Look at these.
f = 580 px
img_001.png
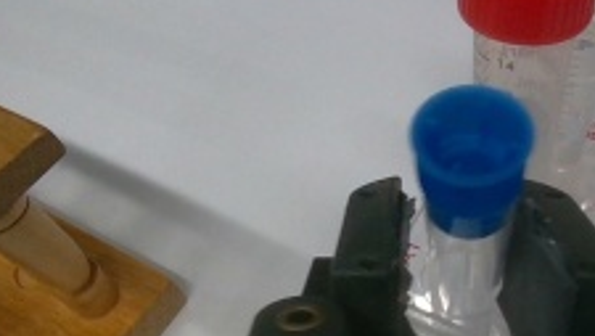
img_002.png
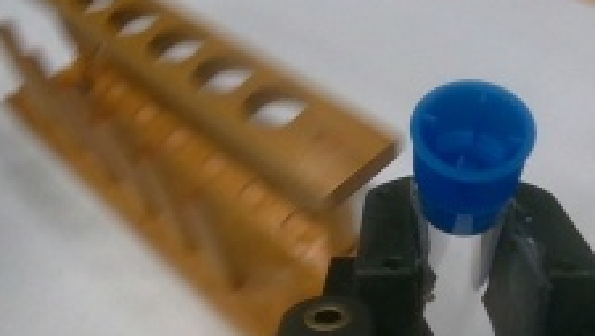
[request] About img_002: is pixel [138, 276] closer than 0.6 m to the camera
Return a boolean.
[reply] True
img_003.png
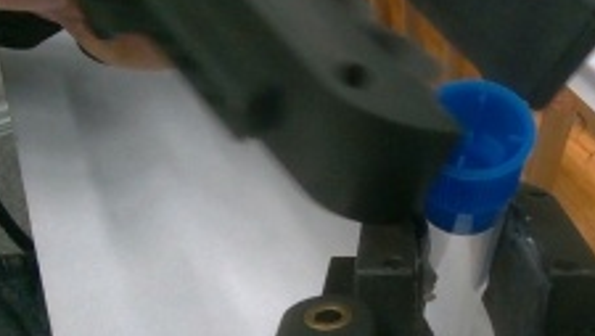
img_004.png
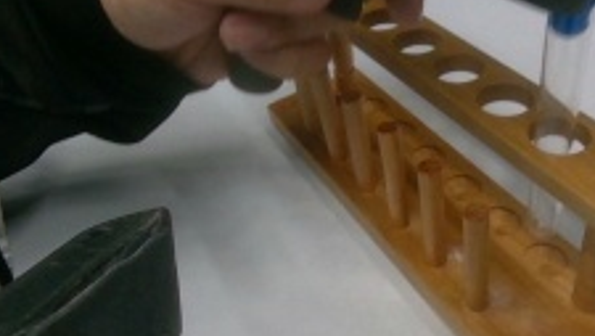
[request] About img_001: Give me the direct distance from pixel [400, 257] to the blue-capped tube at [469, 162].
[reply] About 0.016 m.
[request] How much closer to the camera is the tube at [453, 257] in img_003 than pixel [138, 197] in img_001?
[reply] 0.160 m.
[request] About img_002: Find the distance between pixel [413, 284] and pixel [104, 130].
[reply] About 0.192 m.
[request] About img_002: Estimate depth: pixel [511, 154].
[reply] About 0.073 m.
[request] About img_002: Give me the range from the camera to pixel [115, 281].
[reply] About 0.276 m.
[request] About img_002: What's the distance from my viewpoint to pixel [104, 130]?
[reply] About 0.241 m.
